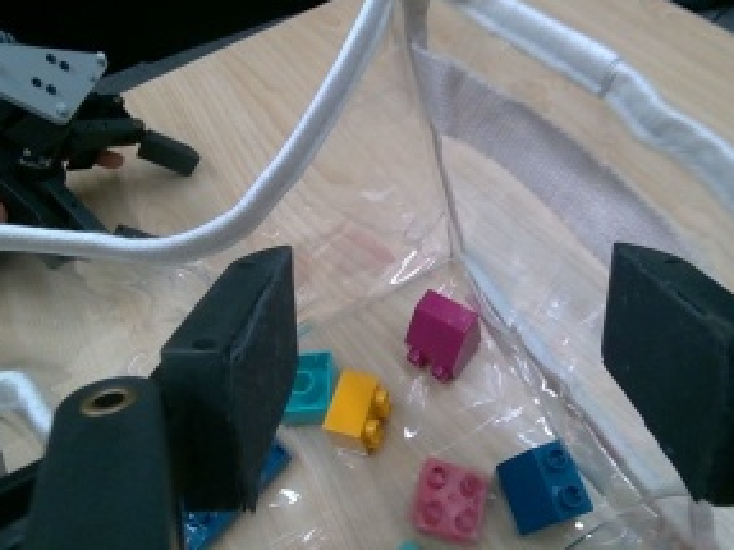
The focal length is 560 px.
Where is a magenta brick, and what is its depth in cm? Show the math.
Location: (443, 328)
Edge pixels: (413, 323), (470, 351)
Apparent span = √((470 − 413)² + (351 − 323)²) = 64 px
Actual span ≈ 3.4 cm
Distance from the camera = focal length × actual span / apparent span = 560 × 3.4 / 64 = 29.8 cm
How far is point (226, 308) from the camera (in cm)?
7.8
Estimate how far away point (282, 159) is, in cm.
13.6
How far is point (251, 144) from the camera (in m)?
0.431
